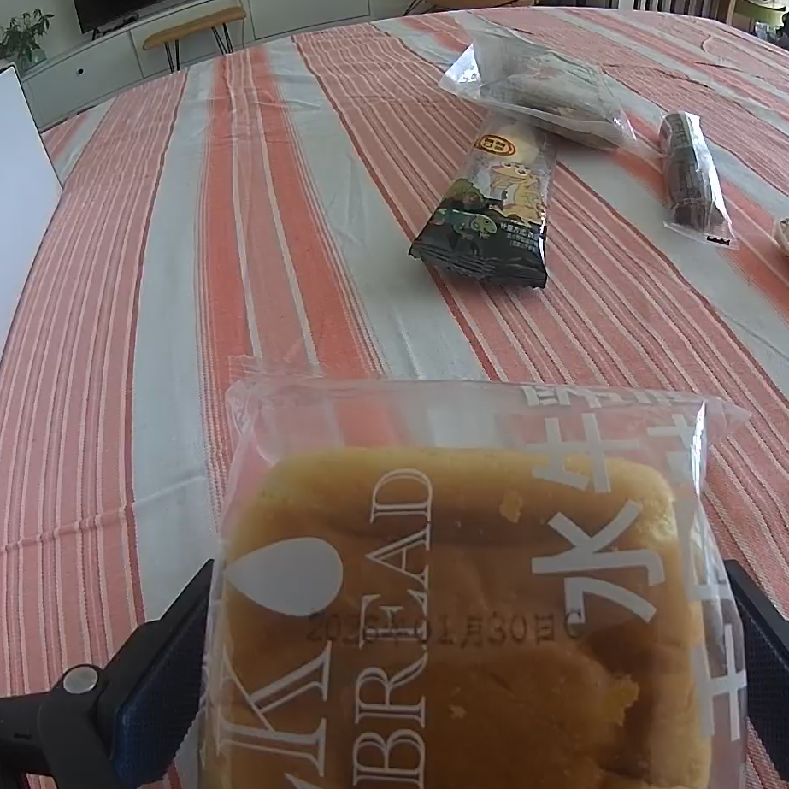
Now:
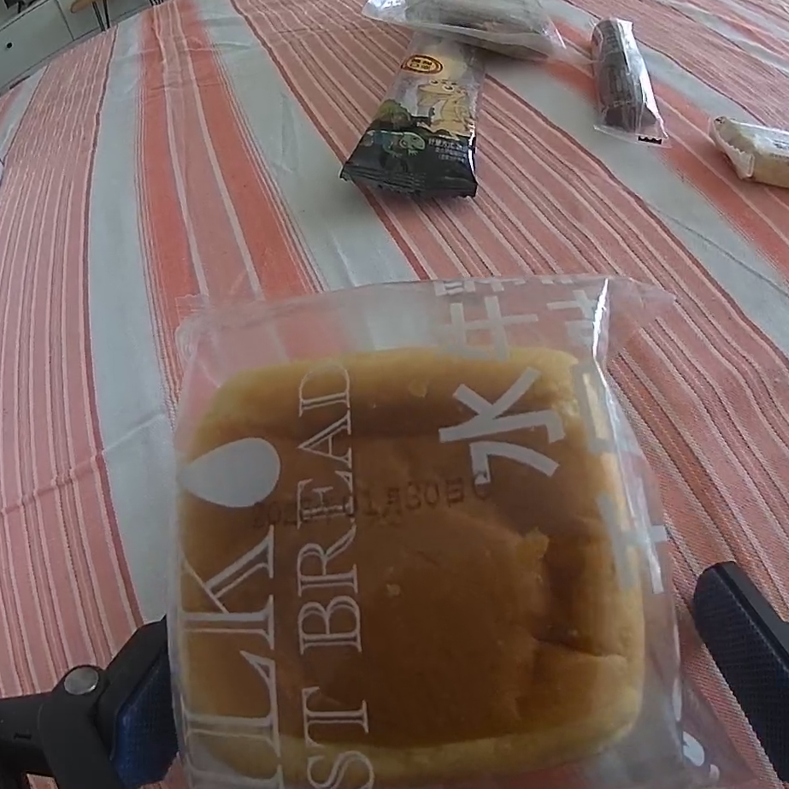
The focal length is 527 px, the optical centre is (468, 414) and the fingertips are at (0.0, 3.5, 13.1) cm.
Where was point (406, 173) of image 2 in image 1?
[476, 256]
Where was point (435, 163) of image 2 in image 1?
[506, 249]
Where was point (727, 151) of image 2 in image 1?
out of view
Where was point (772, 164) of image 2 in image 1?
out of view
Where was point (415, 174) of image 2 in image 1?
[485, 259]
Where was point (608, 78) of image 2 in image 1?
[677, 173]
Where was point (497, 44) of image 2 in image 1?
[570, 131]
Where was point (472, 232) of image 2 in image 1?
[539, 325]
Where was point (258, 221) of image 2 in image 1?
[319, 289]
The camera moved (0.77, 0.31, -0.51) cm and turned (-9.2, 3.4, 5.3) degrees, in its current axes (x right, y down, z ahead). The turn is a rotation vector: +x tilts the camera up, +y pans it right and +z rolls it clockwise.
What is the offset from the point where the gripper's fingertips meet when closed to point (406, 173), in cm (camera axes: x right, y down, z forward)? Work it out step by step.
Same point in image 1: (476, 256)
Lens distortion: too large to triangulate
Depth ≈ 15.8 cm
Right of the camera ≈ -2.0 cm
Down from the camera ≈ -7.9 cm
From the fingertips = (right, down, depth) - fingertips = (-2.0, -7.9, 15.8) - (0.0, 3.5, 13.1) = (-2.0, -11.4, 2.7) cm
Between the fingers? no
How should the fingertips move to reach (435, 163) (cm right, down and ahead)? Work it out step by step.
Same point in image 1: (506, 249)
Lens distortion: too large to triangulate
Depth ≈ 15.9 cm
Right of the camera ≈ -1.1 cm
Down from the camera ≈ -8.2 cm
From the fingertips = (right, down, depth) - fingertips = (-1.1, -8.2, 15.9) - (0.0, 3.5, 13.1) = (-1.1, -11.7, 2.8) cm
Between the fingers? no
